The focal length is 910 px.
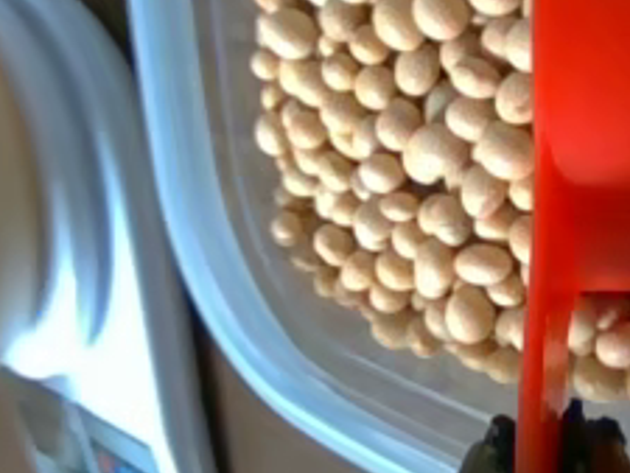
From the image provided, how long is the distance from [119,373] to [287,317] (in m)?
0.20

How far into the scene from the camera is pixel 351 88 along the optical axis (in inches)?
5.42

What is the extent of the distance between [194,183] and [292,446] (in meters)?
0.16

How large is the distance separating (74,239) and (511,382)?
20.6 cm

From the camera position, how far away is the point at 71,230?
30.3 centimetres

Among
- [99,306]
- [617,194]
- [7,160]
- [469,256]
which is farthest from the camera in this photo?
[99,306]

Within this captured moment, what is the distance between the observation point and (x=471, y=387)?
0.428ft

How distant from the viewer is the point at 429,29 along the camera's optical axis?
4.81 inches

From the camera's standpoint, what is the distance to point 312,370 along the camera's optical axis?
141 mm

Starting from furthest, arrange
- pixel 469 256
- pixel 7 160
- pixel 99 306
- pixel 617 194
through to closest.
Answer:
pixel 99 306, pixel 7 160, pixel 469 256, pixel 617 194

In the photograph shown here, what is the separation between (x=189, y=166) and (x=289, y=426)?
15.9 cm

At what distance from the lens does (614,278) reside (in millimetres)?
96

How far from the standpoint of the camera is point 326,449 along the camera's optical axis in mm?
281

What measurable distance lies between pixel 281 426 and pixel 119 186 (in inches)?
3.57

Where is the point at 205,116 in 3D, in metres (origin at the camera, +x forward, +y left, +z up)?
(0.152, 0.017, 0.019)

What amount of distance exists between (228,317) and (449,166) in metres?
0.05

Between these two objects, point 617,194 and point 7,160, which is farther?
point 7,160

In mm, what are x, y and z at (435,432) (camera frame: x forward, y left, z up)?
(128, -17, -27)

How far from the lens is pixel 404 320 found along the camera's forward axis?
13.9 cm

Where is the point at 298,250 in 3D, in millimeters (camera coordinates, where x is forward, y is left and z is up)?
(151, 2, -2)

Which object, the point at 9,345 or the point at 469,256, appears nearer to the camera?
the point at 469,256

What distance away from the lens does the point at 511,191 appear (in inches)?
4.82

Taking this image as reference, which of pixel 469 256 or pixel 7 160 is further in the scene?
pixel 7 160
